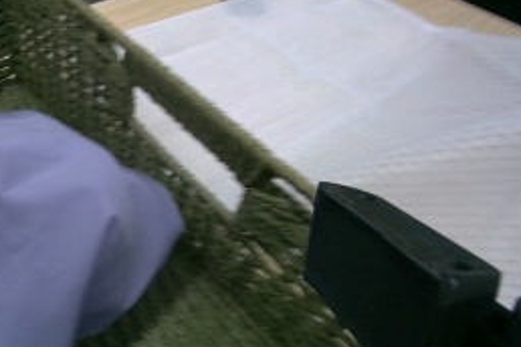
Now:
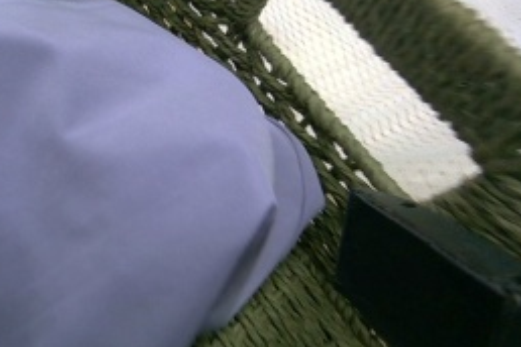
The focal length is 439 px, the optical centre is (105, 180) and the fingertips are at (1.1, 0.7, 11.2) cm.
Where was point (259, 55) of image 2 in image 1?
[139, 137]
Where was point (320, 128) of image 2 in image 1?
[179, 177]
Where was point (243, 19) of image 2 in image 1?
[124, 117]
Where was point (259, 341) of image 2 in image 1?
[173, 337]
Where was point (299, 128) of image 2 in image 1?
[169, 179]
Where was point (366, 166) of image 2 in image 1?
[207, 197]
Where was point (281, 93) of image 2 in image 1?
[156, 159]
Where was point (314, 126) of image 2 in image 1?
[176, 177]
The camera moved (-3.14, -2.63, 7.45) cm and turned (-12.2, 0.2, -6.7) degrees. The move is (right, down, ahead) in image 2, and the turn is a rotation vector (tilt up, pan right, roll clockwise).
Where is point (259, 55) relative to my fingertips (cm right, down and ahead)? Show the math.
Same point in image 1: (139, 137)
Lens distortion: small
Corrected for the turn = (139, 137) rotated by (12.2, -0.2, 6.7) degrees = (150, 44)
Disparity in x = 150 - 259 = -109 px
Pixels from centre = 150 - 105 = 45 px
Depth = (focal length * move right - pixels from centre * move ahead) / disparity = (439 * (-3.14) - 45 * 7.45) / (-109) = (-1378.46 - 335.25) / (-109) = -1713.71 / (-109) = 15.7 cm
Right of the camera = (x - centre x) * depth / focal length = (259 - 105) * 15.7 / 439 = 5.5 cm
Down from the camera = (y - centre y) * depth / focal length = (55 - 180) * 15.7 / 439 = -4.5 cm
From the fingertips = (right, down, depth) - fingertips = (5.5, -4.5, 15.7) - (1.1, 0.7, 11.2) = (4.4, -5.2, 4.5) cm
Would the fingertips close on that exact spot? no
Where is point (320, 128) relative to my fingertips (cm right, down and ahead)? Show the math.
Same point in image 1: (179, 177)
Lens distortion: small
Corrected for the turn = (179, 177) rotated by (12.2, -0.2, 6.7) degrees = (184, 91)
Disparity in x = 184 - 320 = -136 px
Pixels from centre = 184 - 105 = 79 px
Depth = (focal length * move right - pixels from centre * move ahead) / disparity = (439 * (-3.14) - 79 * 7.45) / (-136) = (-1378.46 - 588.55) / (-136) = -1967.01 / (-136) = 14.5 cm
Right of the camera = (x - centre x) * depth / focal length = (320 - 105) * 14.5 / 439 = 7.1 cm
Down from the camera = (y - centre y) * depth / focal length = (128 - 180) * 14.5 / 439 = -1.7 cm
From the fingertips = (right, down, depth) - fingertips = (7.1, -1.7, 14.5) - (1.1, 0.7, 11.2) = (6.0, -2.4, 3.3) cm
Would the fingertips close on that exact spot? no
